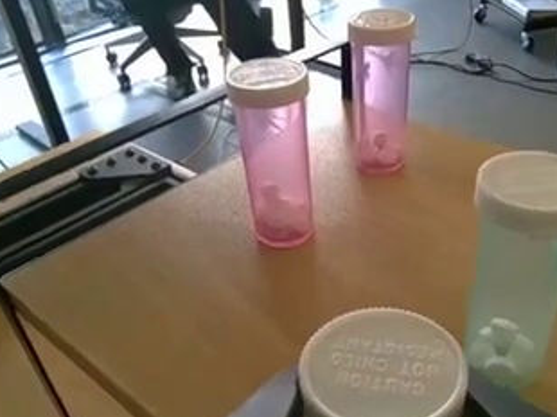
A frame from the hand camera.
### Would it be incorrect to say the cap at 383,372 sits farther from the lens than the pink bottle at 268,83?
yes

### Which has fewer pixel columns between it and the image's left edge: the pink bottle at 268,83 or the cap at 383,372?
the pink bottle

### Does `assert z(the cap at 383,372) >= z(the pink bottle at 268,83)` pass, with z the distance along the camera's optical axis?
no

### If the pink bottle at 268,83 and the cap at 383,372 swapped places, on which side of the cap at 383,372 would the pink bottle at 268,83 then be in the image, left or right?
right

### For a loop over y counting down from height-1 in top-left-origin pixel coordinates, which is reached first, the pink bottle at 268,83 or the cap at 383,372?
the cap

